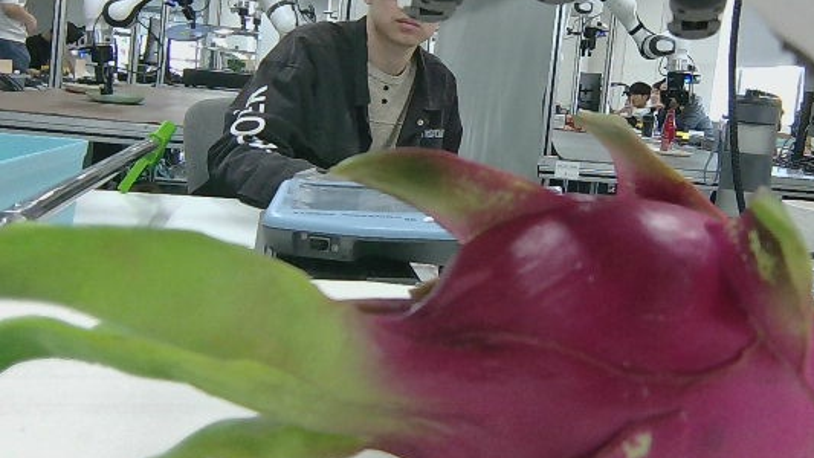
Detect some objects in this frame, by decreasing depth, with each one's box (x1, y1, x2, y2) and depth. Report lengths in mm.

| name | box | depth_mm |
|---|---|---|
| gray chair | [183, 96, 234, 192] | 1325 |
| green plastic clip | [118, 121, 176, 192] | 988 |
| light blue bin | [0, 133, 89, 224] | 615 |
| blue plastic device | [260, 173, 458, 266] | 525 |

